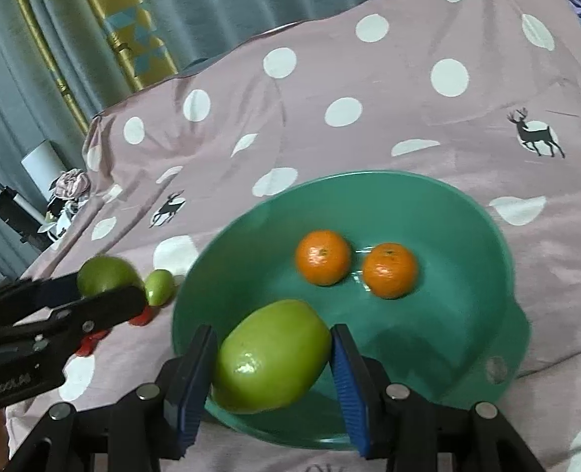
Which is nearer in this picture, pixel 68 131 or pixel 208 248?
pixel 208 248

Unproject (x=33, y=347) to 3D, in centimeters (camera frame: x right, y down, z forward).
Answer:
(-9.6, 4.0, 8.0)

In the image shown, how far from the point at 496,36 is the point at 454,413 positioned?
0.539 metres

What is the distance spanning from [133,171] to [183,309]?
0.636 meters

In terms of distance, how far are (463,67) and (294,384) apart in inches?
20.86

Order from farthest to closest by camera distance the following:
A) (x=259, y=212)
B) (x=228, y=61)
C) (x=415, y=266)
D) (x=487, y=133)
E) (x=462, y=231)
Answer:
1. (x=228, y=61)
2. (x=487, y=133)
3. (x=259, y=212)
4. (x=415, y=266)
5. (x=462, y=231)

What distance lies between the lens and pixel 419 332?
19.6cm

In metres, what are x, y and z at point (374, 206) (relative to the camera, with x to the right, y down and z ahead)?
(0.069, -0.025, 0.246)

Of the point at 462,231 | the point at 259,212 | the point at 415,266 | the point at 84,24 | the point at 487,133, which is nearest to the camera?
the point at 462,231

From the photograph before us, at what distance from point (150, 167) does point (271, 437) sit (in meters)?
0.719

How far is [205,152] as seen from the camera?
0.641m

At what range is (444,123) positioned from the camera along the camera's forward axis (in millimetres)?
408

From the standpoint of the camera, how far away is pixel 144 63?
35.80 inches

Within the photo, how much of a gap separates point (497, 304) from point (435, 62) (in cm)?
47.2

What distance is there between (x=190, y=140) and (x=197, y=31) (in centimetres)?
53.9

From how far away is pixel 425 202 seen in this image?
212 mm

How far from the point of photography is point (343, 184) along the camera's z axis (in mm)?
251

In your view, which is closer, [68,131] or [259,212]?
[259,212]

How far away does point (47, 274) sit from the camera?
0.501 metres

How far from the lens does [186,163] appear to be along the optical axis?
2.154 feet

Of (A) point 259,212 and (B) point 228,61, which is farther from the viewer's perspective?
(B) point 228,61

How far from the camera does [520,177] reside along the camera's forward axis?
27.9 cm

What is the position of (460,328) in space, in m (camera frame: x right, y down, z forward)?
(0.118, 0.061, 0.182)
